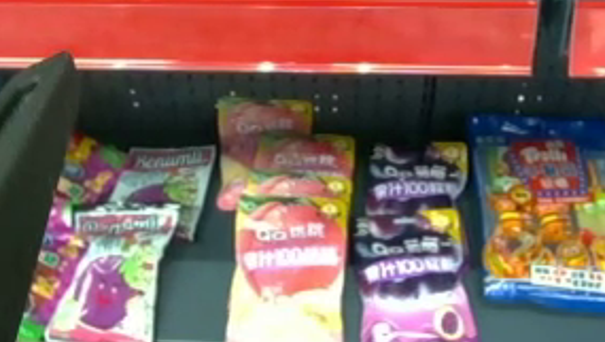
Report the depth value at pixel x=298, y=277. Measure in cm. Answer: 70.4
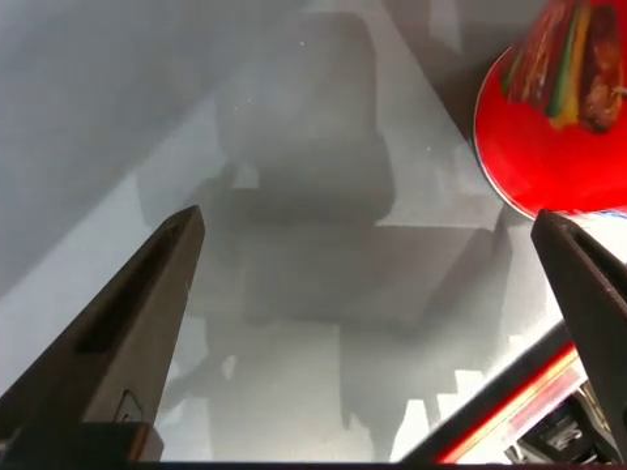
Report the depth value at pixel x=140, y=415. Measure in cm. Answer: 8.7
